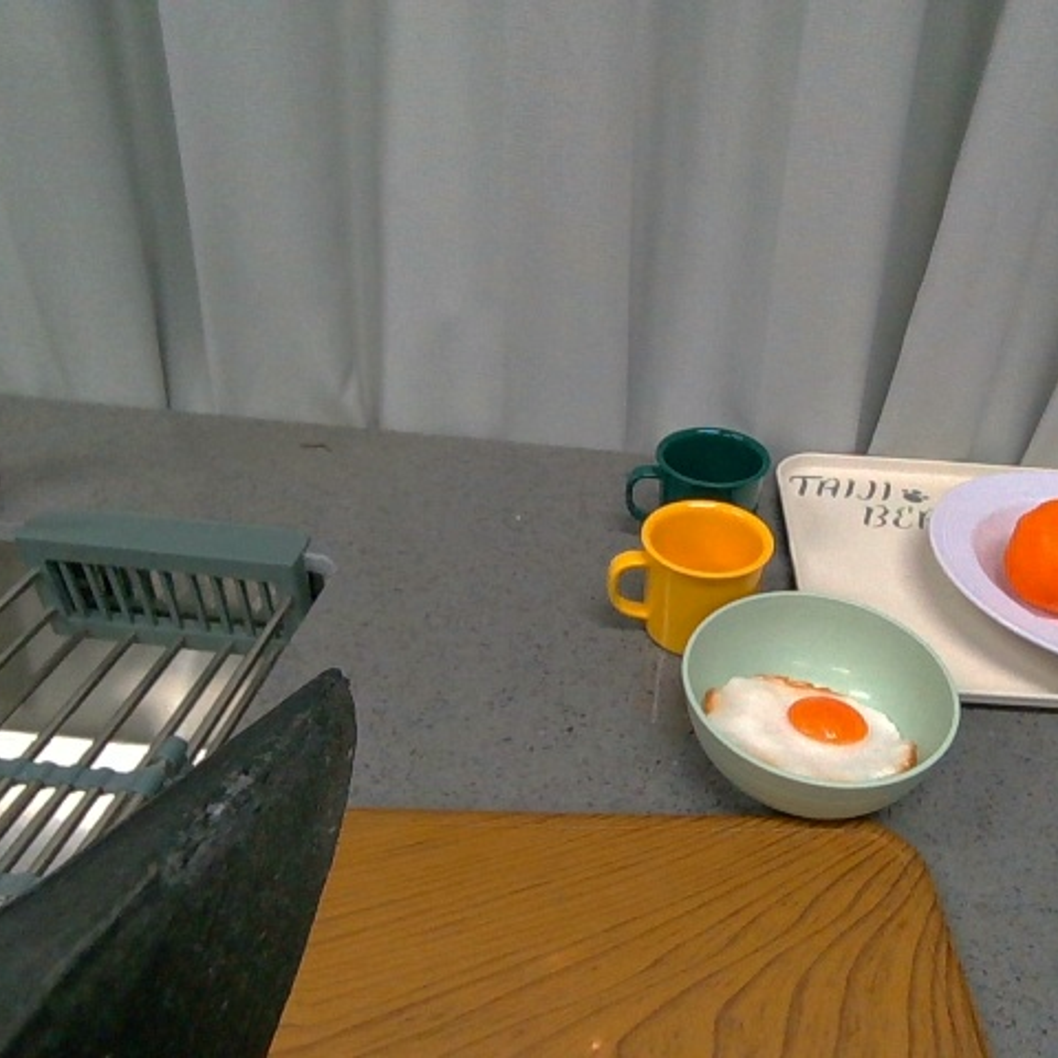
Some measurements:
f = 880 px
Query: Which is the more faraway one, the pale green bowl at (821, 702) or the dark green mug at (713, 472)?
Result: The dark green mug sits farther back.
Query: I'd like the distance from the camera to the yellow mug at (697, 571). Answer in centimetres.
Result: Approximately 49 cm.
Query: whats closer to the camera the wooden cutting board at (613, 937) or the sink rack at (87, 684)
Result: The wooden cutting board is the nearer one.
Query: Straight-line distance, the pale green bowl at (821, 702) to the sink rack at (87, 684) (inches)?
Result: About 17 in, straight-line.
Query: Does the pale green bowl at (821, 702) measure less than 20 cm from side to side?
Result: yes
